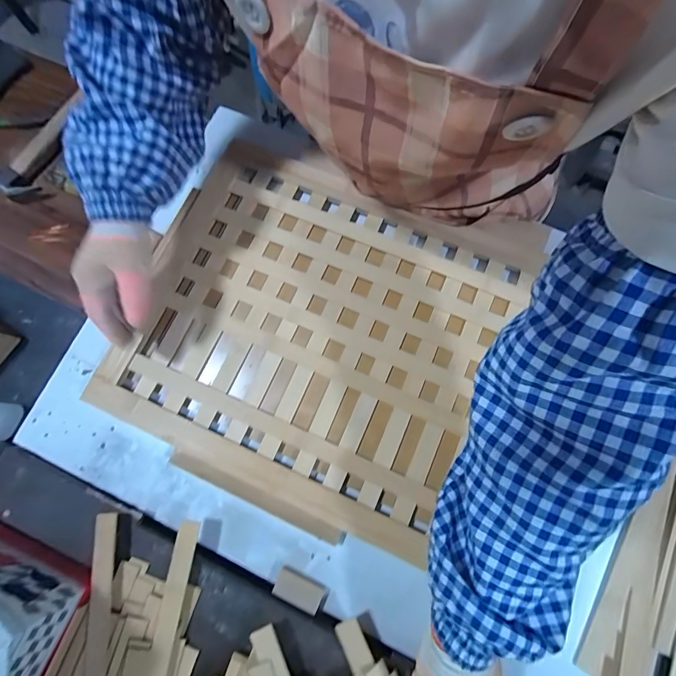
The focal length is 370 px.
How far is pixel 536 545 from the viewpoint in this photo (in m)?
0.238

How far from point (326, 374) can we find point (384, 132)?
269 mm

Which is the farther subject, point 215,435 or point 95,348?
point 95,348

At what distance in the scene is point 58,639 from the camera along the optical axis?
13.87 inches

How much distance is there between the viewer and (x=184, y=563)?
38.0 centimetres

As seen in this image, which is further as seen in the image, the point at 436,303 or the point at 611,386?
the point at 436,303

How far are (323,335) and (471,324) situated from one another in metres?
0.181

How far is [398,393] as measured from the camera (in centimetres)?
43.4

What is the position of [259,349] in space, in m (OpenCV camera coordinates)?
(-0.097, 0.014, 0.451)

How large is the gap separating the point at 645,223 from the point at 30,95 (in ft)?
2.707

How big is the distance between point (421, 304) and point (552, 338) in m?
0.264

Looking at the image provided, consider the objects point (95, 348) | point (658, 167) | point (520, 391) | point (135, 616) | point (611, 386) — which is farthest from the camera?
point (95, 348)

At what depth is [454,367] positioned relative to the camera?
0.437m

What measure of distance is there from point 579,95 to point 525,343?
0.398 feet

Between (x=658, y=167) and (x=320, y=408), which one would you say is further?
(x=320, y=408)

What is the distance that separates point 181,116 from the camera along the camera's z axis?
1.311ft

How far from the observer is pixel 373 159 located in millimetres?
282

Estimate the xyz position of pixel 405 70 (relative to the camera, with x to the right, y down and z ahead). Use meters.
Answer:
(0.036, -0.142, 0.194)

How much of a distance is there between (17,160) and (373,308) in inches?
22.15

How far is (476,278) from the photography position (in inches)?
18.09

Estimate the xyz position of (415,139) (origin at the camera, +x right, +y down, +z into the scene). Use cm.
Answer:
(5.1, -13.2, 24.2)

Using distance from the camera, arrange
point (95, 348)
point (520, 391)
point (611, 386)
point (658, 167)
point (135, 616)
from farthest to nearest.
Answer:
point (95, 348)
point (135, 616)
point (520, 391)
point (611, 386)
point (658, 167)

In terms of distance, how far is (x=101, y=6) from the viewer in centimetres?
30.1
